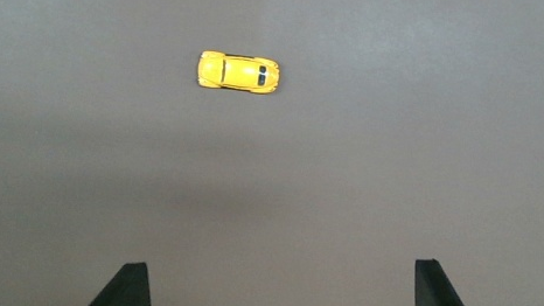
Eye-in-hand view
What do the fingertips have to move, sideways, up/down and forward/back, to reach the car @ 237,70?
Left 8.1 cm / up 5.3 cm / forward 41.5 cm.

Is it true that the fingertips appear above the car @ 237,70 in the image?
No.

